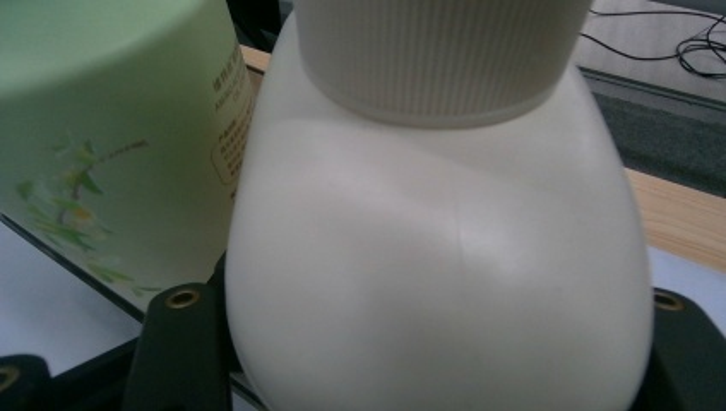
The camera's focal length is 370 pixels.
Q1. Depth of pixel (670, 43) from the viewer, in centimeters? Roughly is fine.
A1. 145 cm.

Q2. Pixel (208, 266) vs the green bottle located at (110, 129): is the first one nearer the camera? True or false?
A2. False.

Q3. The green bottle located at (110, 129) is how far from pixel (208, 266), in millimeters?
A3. 51 mm.

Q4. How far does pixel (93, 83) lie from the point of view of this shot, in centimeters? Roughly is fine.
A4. 7 cm.

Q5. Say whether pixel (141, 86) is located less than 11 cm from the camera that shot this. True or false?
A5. True.

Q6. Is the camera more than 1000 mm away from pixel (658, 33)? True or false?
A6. True.

